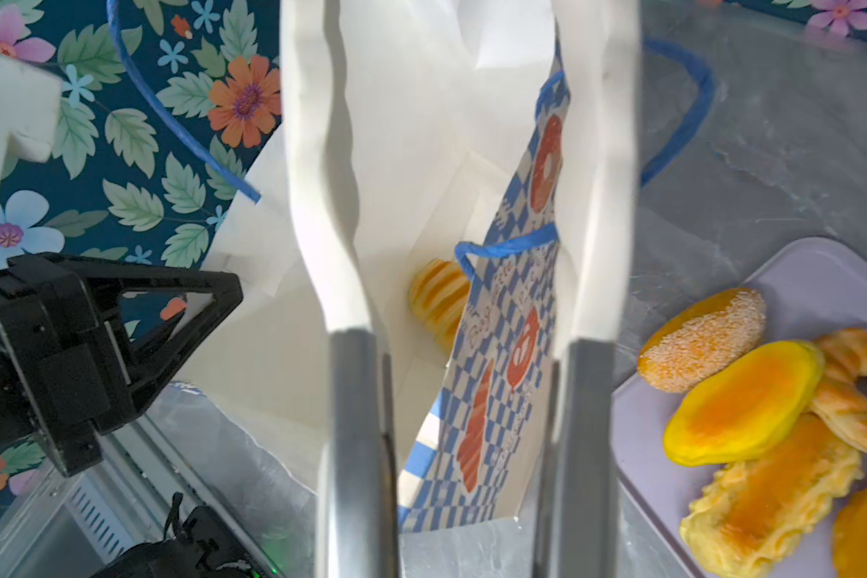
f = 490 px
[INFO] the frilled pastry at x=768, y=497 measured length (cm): 13.1
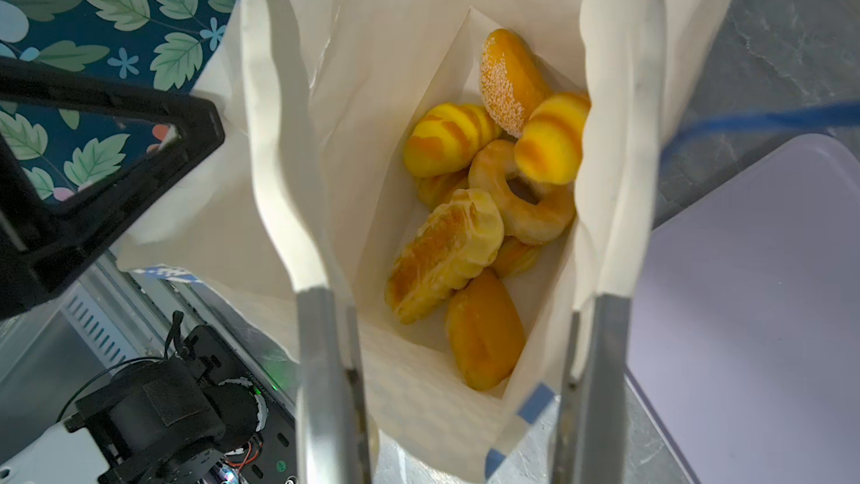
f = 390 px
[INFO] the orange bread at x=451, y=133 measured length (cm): 8.7
